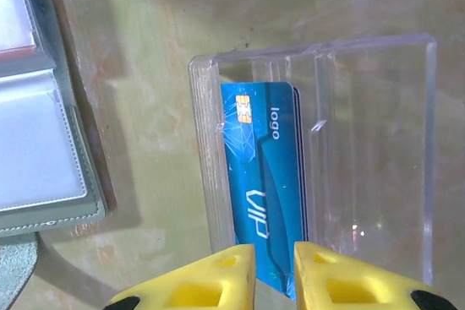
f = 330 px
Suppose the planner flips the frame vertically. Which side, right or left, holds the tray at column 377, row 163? right
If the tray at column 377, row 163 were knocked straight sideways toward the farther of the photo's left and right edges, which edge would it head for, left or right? left
